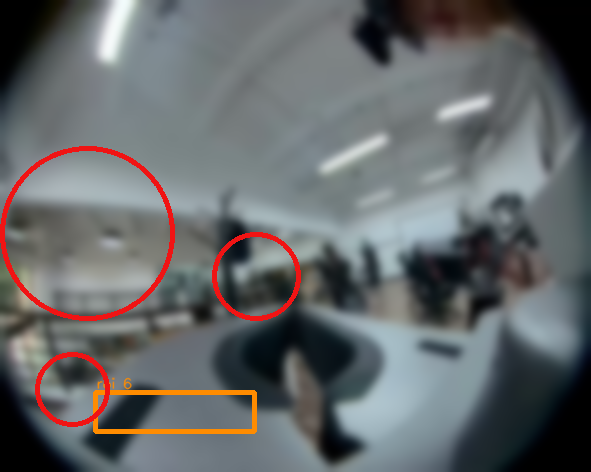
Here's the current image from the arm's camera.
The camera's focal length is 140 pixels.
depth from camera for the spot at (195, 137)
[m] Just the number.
1.79
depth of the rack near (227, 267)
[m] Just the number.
0.63
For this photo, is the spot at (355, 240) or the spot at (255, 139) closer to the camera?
spot at (255, 139)
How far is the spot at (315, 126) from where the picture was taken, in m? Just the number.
2.14
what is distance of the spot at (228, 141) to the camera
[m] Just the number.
2.19
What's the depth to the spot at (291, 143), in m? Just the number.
2.49
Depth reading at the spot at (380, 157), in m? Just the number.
2.96
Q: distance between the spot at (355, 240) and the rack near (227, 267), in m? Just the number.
5.26
